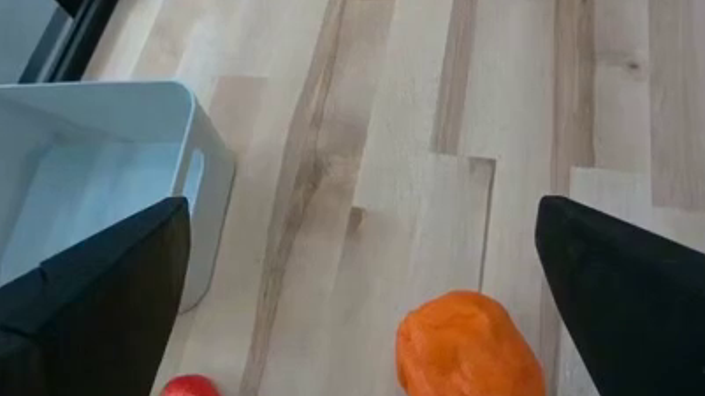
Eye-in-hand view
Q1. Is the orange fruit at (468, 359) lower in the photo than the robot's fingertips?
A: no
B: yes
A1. B: yes

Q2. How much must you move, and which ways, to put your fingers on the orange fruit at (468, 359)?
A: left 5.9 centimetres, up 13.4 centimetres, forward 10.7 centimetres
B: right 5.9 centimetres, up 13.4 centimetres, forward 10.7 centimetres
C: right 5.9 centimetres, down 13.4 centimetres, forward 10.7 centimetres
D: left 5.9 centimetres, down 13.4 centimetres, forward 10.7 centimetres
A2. C: right 5.9 centimetres, down 13.4 centimetres, forward 10.7 centimetres

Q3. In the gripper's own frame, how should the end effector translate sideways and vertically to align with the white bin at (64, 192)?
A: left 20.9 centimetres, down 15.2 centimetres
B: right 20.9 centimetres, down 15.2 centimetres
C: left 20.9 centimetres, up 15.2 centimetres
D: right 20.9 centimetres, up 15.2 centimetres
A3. A: left 20.9 centimetres, down 15.2 centimetres

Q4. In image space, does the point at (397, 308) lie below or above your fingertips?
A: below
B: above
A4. A: below

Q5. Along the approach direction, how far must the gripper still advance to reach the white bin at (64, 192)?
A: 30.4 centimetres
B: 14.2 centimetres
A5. A: 30.4 centimetres

